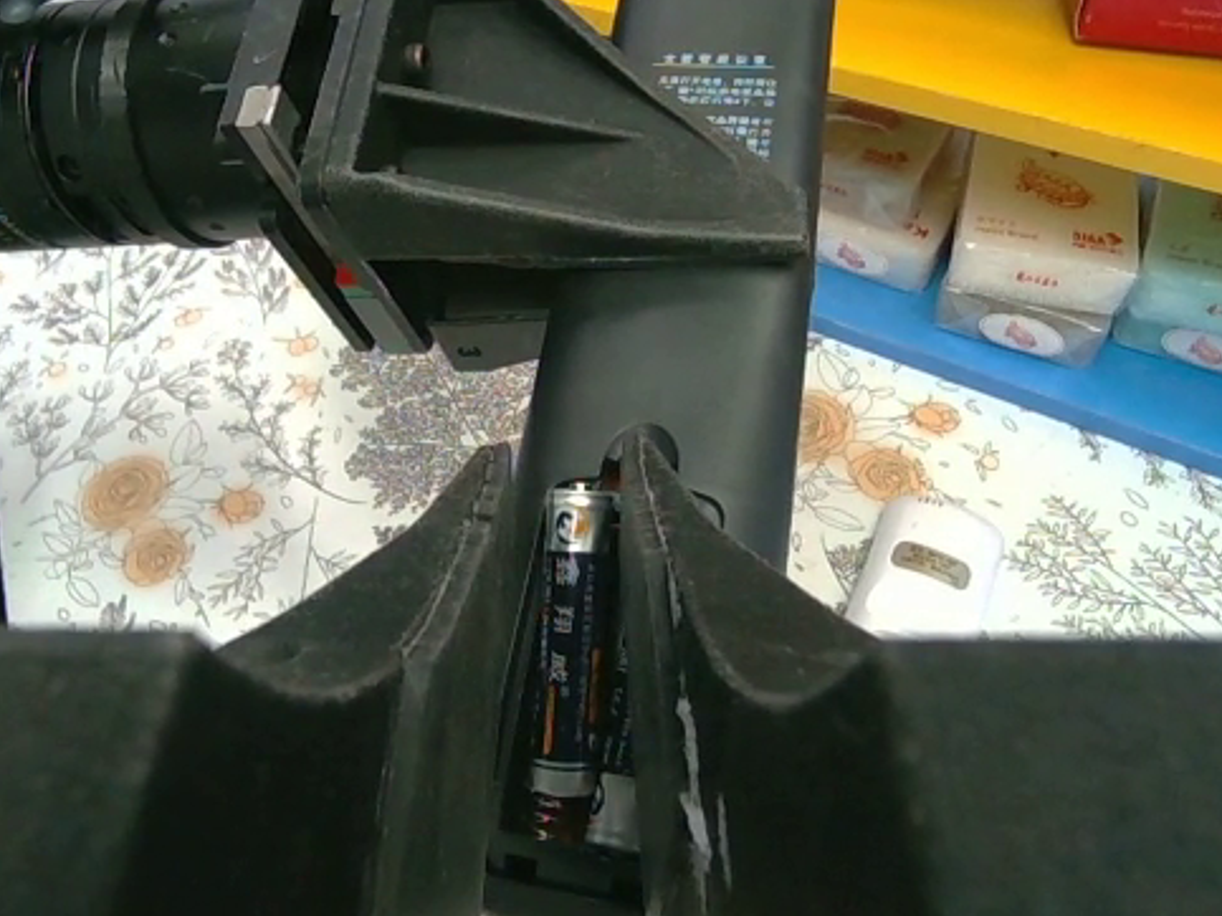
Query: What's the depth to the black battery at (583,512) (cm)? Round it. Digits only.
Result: 14
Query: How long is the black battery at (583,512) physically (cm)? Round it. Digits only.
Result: 5
